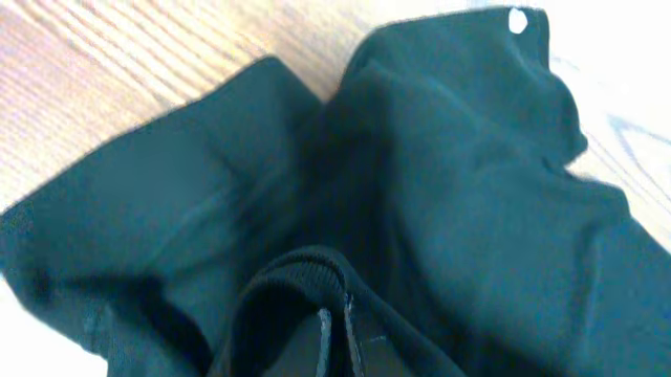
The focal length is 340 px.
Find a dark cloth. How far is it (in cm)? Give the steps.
Location: (369, 226)
Opposite edges: (33, 193), (619, 191)
Apparent size = √((619 − 33)² + (193 − 191)²) = 586 px
True size ≈ 41.3 cm
Distance from the camera = focal length × true size ÷ apparent size = 340 × 41.3 ÷ 586 = 24.0 cm
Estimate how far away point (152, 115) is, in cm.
20.5
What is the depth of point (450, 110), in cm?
25.9
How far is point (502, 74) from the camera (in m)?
0.284
